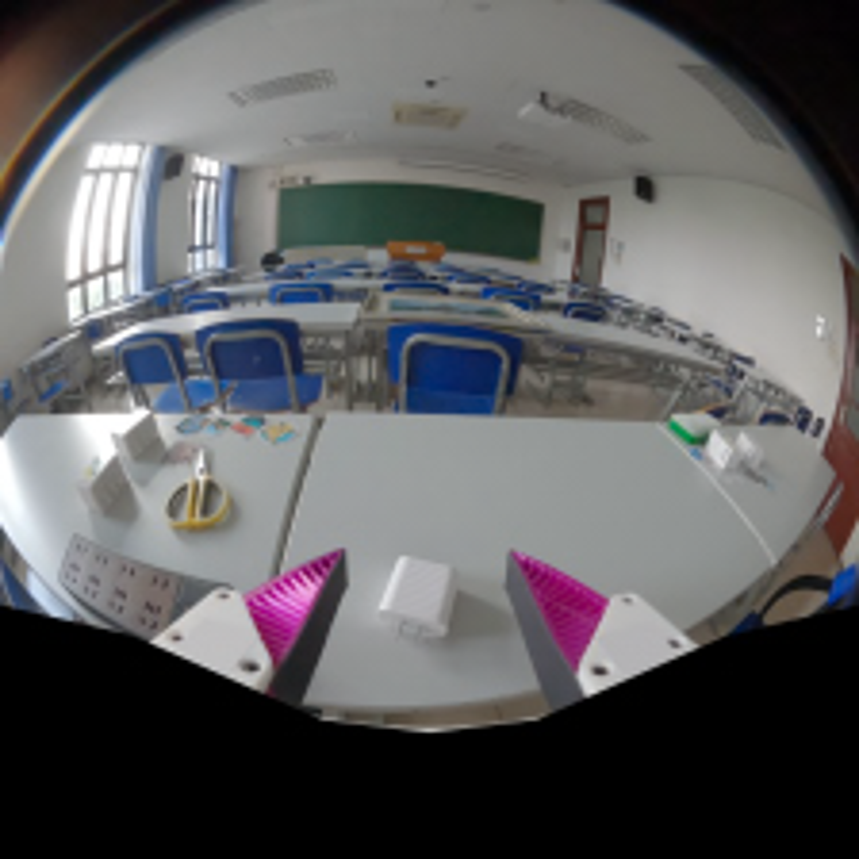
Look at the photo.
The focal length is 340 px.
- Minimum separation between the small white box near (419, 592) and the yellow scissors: 18.3 centimetres
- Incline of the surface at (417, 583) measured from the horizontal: 7 degrees
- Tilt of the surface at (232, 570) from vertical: 90 degrees
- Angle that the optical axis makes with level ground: 31 degrees
